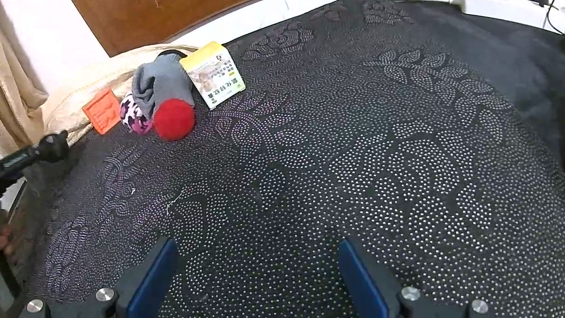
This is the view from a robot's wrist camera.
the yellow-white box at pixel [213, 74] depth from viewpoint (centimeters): 24.5
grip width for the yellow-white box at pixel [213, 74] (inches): 1.8
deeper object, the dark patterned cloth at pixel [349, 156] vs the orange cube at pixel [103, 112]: orange cube
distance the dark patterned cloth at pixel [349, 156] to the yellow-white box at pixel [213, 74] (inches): 6.1
